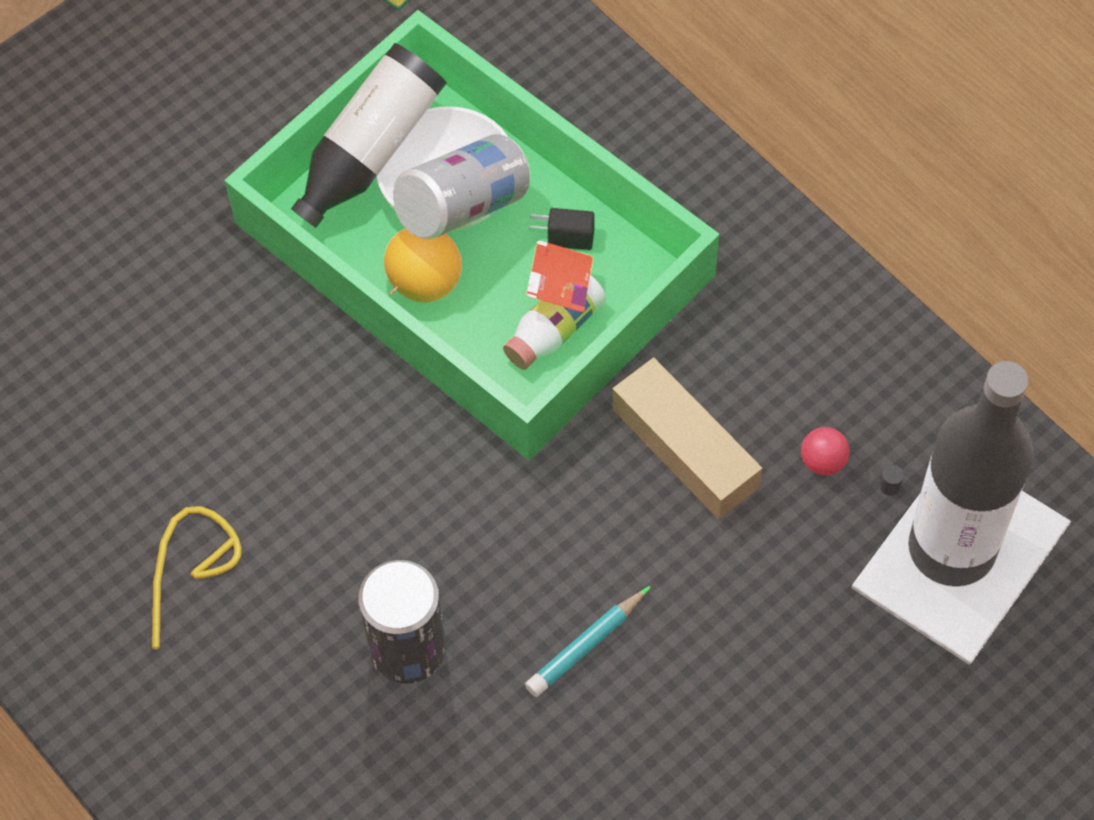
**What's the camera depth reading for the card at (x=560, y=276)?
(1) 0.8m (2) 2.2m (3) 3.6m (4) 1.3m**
2

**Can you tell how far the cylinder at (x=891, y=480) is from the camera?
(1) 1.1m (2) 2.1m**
2

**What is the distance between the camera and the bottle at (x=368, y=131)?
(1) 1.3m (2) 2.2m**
2

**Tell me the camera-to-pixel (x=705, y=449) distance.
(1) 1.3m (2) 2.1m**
2

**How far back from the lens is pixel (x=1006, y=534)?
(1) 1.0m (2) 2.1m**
2

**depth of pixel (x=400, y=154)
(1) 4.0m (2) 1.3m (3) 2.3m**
3

